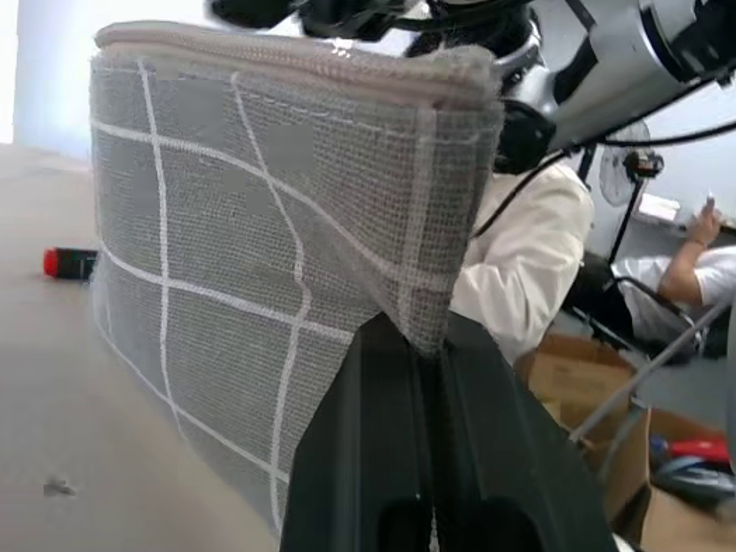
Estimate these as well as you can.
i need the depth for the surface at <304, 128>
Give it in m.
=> 0.090m
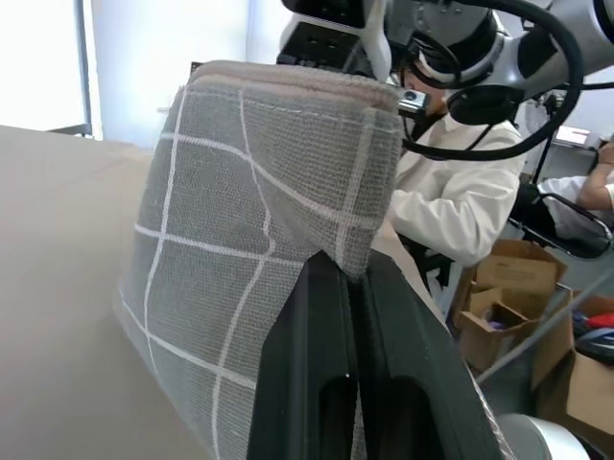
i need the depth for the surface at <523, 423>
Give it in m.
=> 0.351m
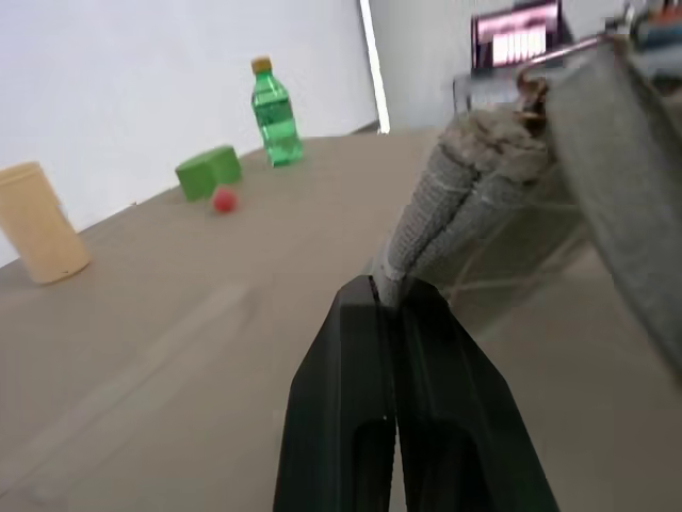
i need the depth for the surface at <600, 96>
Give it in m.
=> 0.071m
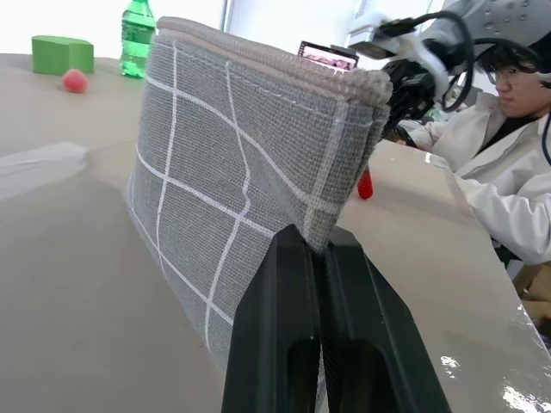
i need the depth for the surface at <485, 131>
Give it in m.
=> 1.006m
